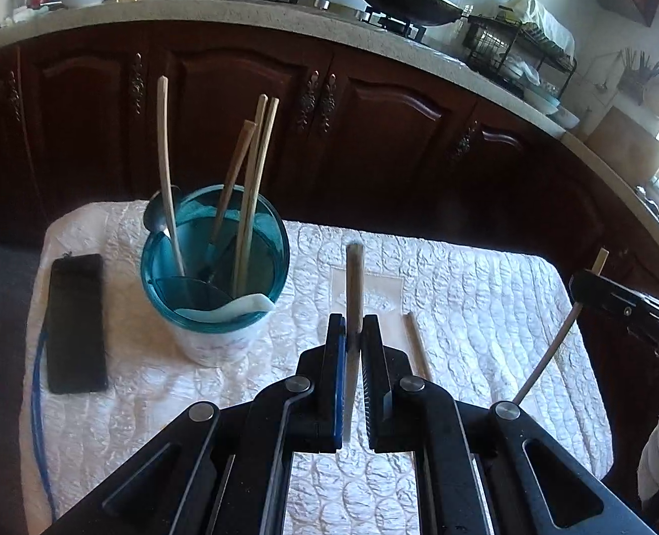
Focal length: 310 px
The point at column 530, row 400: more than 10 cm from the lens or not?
Yes
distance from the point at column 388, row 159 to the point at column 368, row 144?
7.7 cm
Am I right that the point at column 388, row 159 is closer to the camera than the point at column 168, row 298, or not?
No
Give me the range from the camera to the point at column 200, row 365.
28.8 cm
